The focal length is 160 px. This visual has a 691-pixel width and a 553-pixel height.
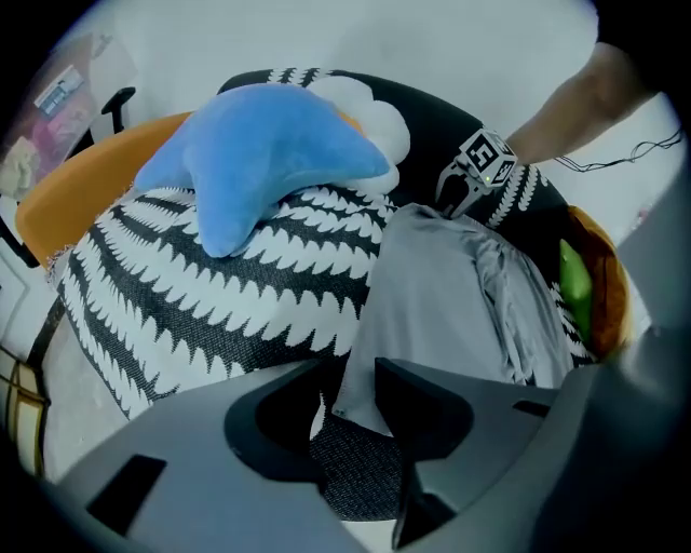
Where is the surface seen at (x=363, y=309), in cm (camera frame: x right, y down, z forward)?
(1.6, 2.7, 14.3)

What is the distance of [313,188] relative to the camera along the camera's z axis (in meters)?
0.233

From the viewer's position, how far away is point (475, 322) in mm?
156

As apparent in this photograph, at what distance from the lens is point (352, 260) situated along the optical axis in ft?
0.566

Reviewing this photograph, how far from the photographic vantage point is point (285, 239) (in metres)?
0.166

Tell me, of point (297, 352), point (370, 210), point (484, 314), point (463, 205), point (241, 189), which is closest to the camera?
point (297, 352)

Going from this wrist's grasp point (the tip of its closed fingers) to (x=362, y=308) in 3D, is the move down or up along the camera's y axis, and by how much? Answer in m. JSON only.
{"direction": "up", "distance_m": 0.028}

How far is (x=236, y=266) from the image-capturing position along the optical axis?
0.444ft

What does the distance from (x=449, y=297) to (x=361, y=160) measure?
8.04 inches

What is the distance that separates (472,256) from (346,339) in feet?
0.873

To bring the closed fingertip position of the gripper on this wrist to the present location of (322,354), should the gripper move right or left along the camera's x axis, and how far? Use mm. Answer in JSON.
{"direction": "left", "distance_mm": 25}

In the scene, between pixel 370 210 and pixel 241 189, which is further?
pixel 370 210

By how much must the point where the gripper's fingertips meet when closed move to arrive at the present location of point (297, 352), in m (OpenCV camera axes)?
(-0.042, -0.002, -0.002)

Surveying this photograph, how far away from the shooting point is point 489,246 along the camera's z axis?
0.272 m

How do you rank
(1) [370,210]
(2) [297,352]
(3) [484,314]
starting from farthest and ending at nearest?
(1) [370,210] → (3) [484,314] → (2) [297,352]

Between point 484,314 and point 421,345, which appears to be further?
point 484,314

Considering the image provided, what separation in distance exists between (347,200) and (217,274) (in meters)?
0.206

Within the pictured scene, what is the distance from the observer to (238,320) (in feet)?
0.361

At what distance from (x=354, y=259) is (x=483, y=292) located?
184 millimetres

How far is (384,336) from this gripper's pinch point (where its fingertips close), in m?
0.035

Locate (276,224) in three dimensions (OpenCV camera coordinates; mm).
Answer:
(-78, -64, 174)

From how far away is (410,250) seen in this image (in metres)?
0.216

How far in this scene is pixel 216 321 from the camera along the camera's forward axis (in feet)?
0.344

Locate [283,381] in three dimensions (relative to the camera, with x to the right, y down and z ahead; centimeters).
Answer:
(-2.7, 4.5, 6.3)

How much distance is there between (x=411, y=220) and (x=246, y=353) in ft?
0.988

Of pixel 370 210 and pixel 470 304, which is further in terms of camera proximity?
pixel 370 210

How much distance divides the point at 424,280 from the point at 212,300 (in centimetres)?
21.7
